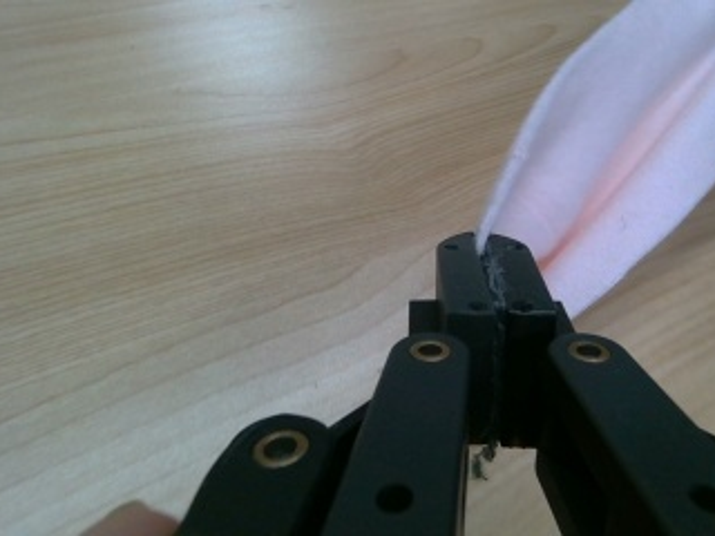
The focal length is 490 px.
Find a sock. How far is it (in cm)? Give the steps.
Pixel: (649, 144)
Edges: (580, 47), (694, 205)
Span in pixels = sqrt((694 - 580)**2 + (205 - 47)**2) = 195 px
Actual span ~ 6.9 cm
Distance = focal length * actual span / span in pixels = 490 * 6.9 / 195 = 17.3 cm
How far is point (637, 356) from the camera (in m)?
0.167
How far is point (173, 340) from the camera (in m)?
0.137
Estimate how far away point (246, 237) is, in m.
0.158
